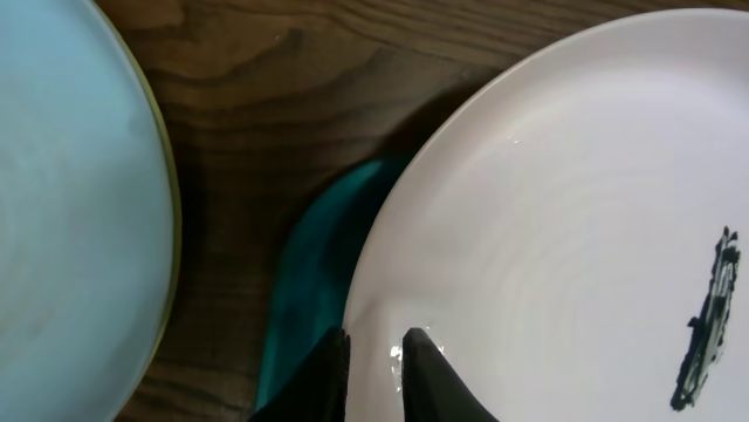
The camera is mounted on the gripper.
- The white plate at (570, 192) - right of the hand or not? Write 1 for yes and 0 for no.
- 1
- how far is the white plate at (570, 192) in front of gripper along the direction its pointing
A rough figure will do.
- Roughly 4cm ahead of the tips.
